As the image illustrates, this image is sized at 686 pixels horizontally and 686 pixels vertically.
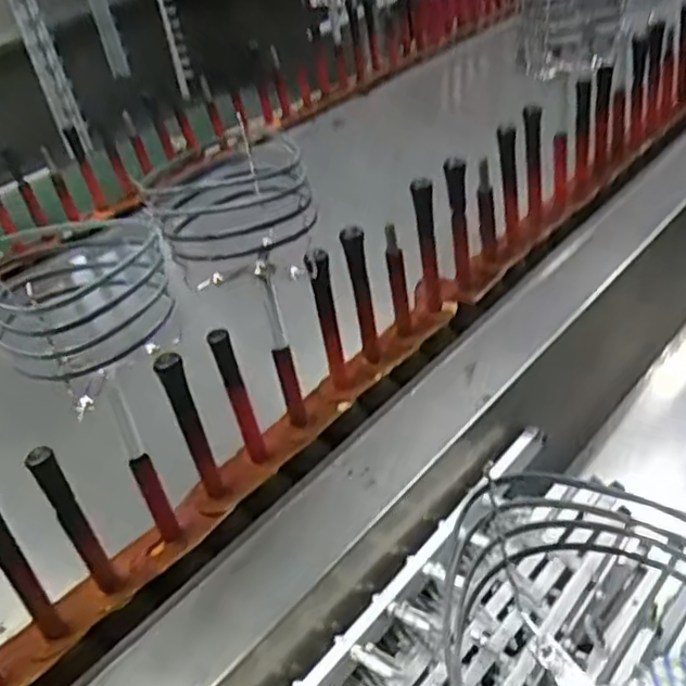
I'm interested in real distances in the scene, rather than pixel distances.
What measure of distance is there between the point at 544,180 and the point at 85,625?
0.687 metres

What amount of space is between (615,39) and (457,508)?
61.7cm

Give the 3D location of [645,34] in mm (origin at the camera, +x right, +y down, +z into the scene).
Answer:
(386, -394, 932)

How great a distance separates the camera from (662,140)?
1.030 meters

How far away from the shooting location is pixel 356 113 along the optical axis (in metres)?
1.477

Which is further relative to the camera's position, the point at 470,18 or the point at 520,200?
the point at 470,18

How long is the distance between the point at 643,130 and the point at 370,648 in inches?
35.54

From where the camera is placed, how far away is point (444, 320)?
2.550ft

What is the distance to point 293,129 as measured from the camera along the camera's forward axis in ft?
4.657

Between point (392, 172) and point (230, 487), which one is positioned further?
point (392, 172)

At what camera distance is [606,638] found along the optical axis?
575mm

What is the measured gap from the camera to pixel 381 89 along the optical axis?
1.475m

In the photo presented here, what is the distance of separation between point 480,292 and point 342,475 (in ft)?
0.930

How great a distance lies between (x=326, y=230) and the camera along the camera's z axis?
5.129 feet

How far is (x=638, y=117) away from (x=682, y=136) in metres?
0.075

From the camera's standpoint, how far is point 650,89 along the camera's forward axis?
105.1 cm

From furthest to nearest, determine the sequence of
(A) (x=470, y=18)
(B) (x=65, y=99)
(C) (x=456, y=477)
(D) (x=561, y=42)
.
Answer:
1. (B) (x=65, y=99)
2. (A) (x=470, y=18)
3. (D) (x=561, y=42)
4. (C) (x=456, y=477)

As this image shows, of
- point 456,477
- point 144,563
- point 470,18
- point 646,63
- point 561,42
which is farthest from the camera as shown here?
point 470,18

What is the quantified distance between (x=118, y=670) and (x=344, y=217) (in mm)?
1166

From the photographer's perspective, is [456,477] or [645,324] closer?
[456,477]

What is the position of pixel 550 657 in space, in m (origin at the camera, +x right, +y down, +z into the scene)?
(0.094, 0.143, 0.331)

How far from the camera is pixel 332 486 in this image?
64.6 cm

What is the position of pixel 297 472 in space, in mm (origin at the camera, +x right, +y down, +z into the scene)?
(-42, 121, 681)
